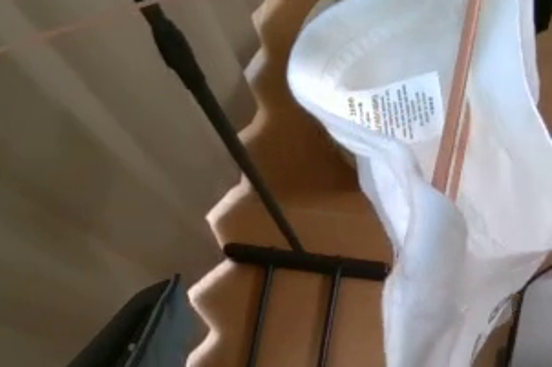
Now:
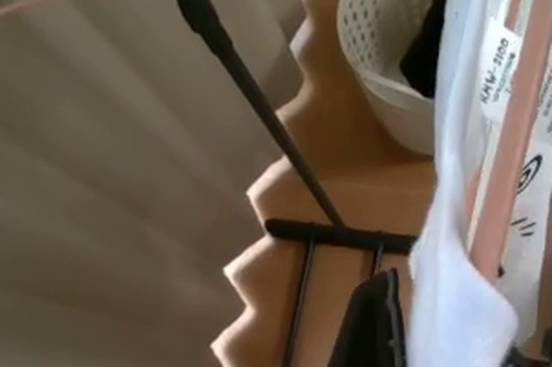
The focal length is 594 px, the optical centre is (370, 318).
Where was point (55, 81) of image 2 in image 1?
[23, 109]
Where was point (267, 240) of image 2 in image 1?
[227, 264]
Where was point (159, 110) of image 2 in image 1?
[122, 137]
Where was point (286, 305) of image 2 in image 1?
[246, 329]
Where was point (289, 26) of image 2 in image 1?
[244, 56]
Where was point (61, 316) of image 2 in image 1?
[24, 342]
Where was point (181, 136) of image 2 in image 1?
[143, 162]
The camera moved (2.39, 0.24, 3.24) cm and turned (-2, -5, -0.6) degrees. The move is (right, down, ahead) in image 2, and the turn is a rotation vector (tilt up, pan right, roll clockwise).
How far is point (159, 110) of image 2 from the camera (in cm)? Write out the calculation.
Same point in image 1: (122, 137)
Lens distortion: small
Corrected for the turn = (122, 137) rotated by (2, 5, 0.6) degrees = (180, 118)
Parallax in x = 180 - 159 = 21 px
Pixels from centre = 180 - 370 = -190 px
Depth = (focal length × move right - pixels from centre × move ahead) / parallax = (594 × 2.39 - (-190) × 3.24) / 21 = (1419.66 - (-615.6)) / 21 = 2035.26 / 21 = 96.9 cm
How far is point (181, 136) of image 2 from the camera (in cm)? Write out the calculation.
Same point in image 1: (143, 162)
Lens distortion: small
Corrected for the turn = (143, 162) rotated by (2, 5, 0.6) degrees = (200, 142)
Parallax in x = 200 - 181 = 19 px
Pixels from centre = 200 - 370 = -170 px
Depth = (focal length × move right - pixels from centre × move ahead) / parallax = (594 × 2.39 - (-170) × 3.24) / 19 = (1419.66 - (-550.8)) / 19 = 1970.46 / 19 = 103.7 cm
